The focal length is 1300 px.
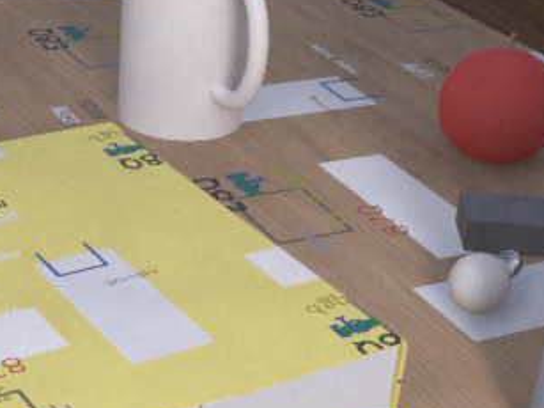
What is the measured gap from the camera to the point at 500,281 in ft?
1.78

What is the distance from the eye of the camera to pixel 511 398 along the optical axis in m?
0.50

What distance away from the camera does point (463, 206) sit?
61.7 cm

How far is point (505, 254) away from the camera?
1.865 ft

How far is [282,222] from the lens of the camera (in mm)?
617

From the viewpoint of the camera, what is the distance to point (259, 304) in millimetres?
482
